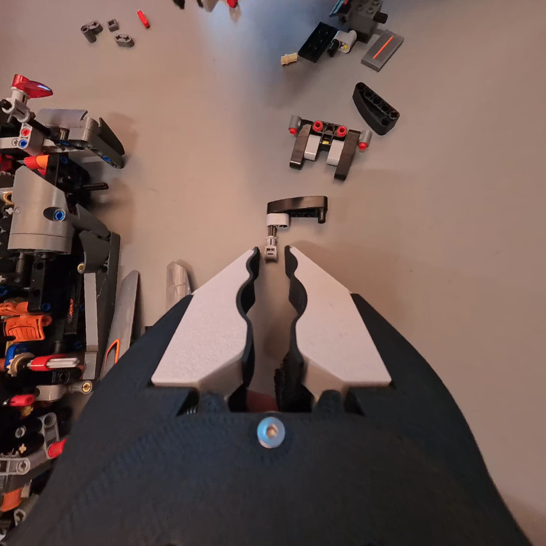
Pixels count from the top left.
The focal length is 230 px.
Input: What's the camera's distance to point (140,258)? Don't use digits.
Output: Sixteen centimetres.
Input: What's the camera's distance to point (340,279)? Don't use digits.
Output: Fifteen centimetres.
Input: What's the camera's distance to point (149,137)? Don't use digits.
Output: Eighteen centimetres.
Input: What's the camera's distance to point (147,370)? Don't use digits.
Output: Seven centimetres.
